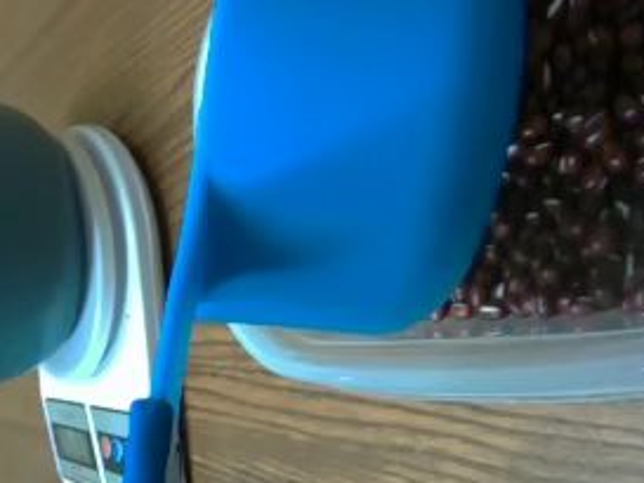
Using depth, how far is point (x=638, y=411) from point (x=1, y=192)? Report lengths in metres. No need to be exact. 0.26
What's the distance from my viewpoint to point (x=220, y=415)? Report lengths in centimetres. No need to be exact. 36
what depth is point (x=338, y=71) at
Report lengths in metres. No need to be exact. 0.13
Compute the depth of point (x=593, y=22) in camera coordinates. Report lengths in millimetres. 187
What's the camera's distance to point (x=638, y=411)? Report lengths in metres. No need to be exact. 0.21
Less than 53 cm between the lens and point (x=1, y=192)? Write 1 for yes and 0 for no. 1
